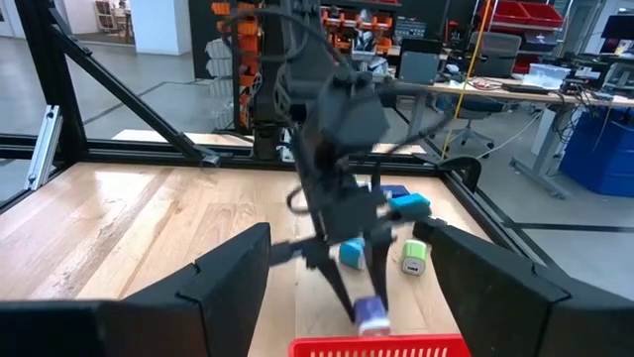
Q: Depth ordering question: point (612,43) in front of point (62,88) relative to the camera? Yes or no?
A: no
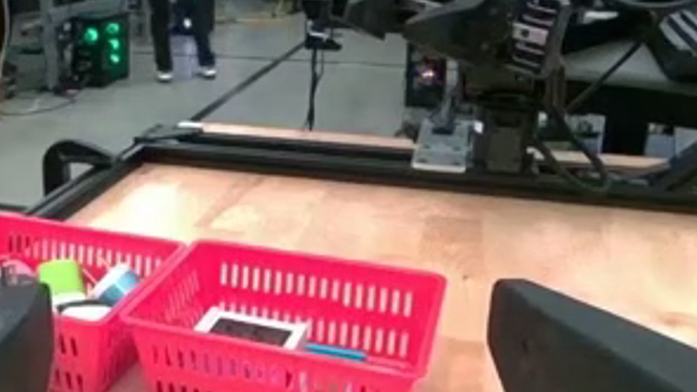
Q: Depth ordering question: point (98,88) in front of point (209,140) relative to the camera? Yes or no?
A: no
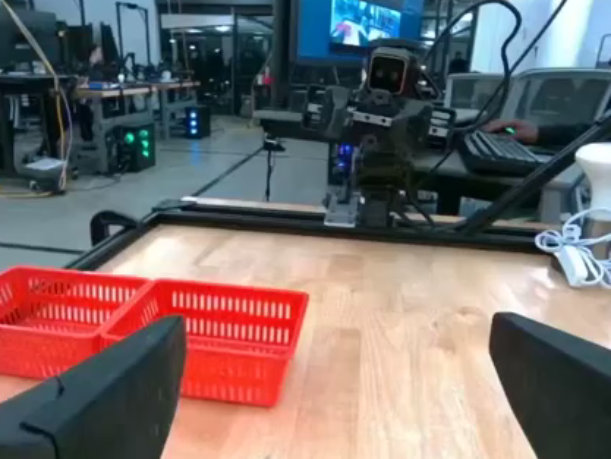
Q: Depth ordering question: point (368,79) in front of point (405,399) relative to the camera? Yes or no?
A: no
